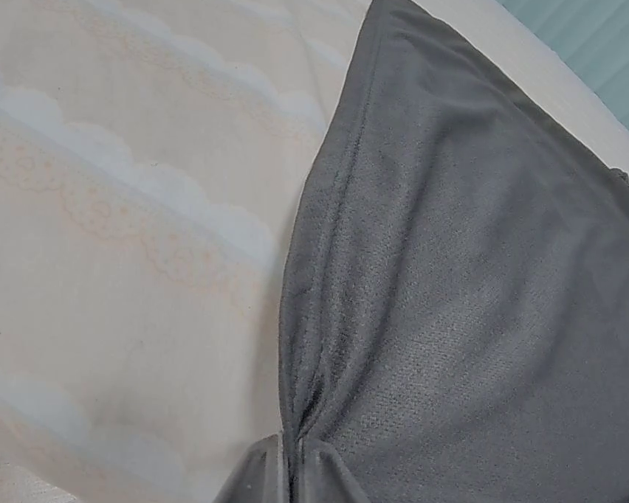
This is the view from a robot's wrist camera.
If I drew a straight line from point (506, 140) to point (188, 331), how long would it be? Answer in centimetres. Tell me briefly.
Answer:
As the crow flies, point (506, 140) to point (188, 331) is 27.9 centimetres.
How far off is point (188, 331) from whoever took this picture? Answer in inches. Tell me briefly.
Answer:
The z-distance from the camera to point (188, 331) is 4.1 inches.
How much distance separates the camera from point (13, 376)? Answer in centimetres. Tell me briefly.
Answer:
From the lens, point (13, 376) is about 8.4 centimetres away.
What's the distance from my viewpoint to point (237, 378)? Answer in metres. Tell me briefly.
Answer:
From the lens, point (237, 378) is about 0.105 metres away.
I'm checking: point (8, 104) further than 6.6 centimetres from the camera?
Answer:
Yes
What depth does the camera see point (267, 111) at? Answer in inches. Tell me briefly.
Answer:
The z-distance from the camera to point (267, 111) is 6.4 inches.
